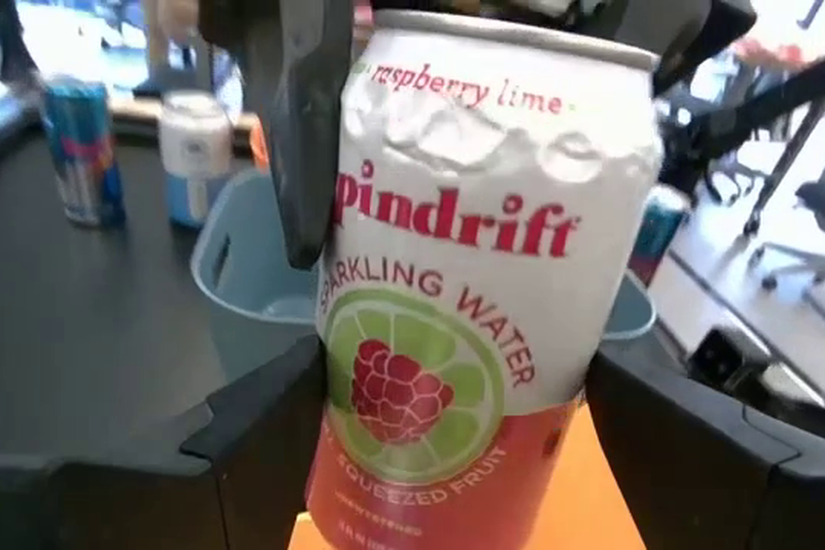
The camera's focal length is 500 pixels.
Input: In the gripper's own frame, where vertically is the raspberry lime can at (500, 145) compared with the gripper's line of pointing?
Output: Up by 0.05 m
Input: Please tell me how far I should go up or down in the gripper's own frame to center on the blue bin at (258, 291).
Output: Down by 0.09 m
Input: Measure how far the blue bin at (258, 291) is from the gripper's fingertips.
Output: 0.32 m
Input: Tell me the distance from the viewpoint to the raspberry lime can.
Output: 0.07 m
